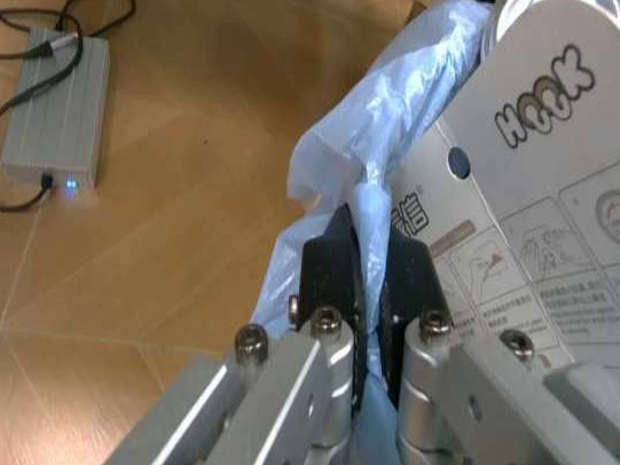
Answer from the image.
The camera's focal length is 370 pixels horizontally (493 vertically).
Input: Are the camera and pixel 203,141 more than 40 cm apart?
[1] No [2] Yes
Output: [2]
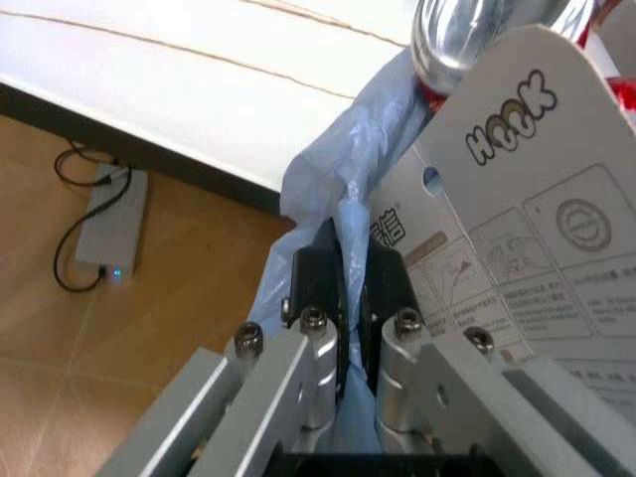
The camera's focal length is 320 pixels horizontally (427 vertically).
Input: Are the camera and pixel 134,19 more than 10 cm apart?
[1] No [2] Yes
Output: [2]
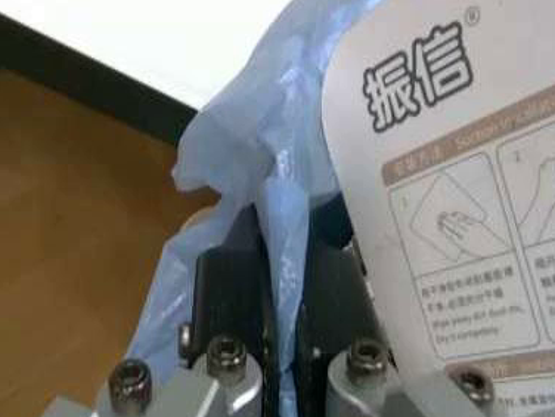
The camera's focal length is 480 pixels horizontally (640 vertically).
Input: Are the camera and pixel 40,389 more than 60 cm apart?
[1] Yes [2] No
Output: [1]
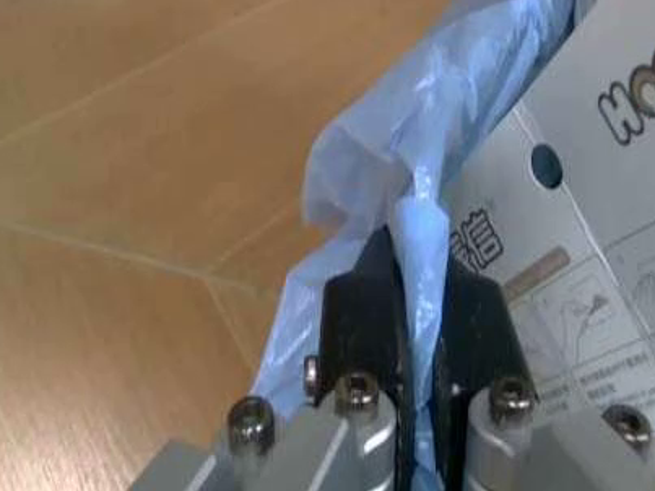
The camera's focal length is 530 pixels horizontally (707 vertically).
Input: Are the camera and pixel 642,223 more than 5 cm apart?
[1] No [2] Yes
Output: [2]
